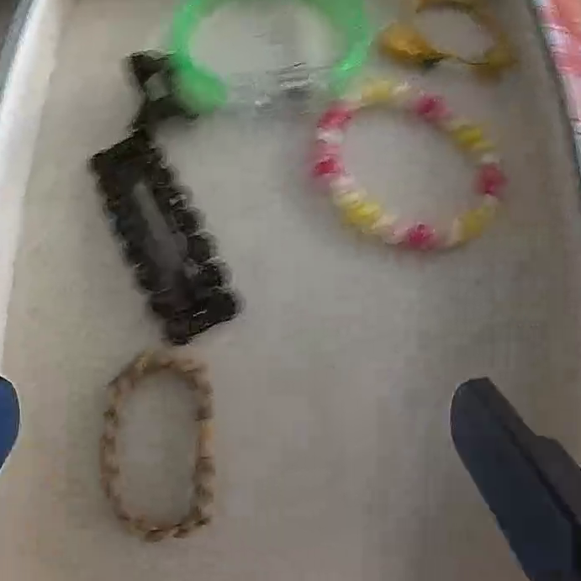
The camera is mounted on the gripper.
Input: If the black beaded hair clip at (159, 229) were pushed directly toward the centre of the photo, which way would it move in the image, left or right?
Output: Right
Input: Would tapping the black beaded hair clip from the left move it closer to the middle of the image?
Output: Yes
